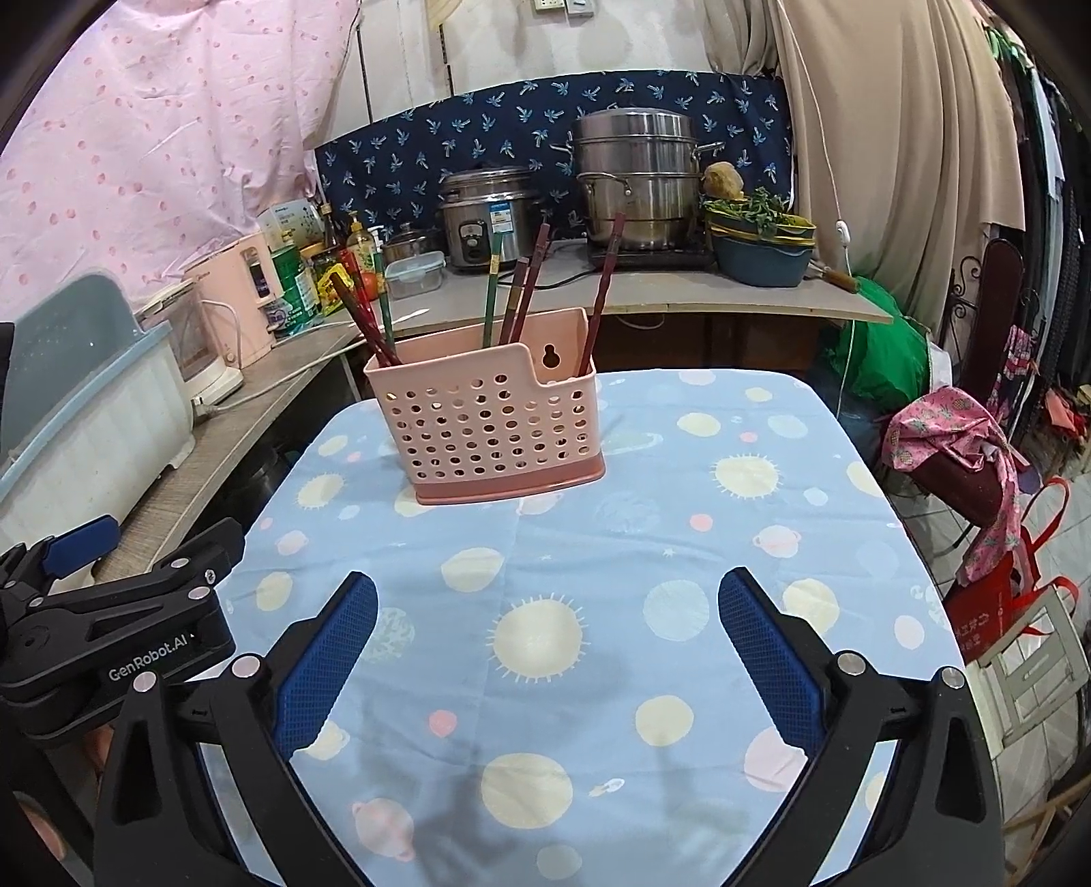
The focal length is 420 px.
**Can I get the width of the basket @ <483, 423>? A rough figure will do.**
About 18 cm.

**depth of the basket @ <483, 423>
A rough figure will do.**
About 34 cm.

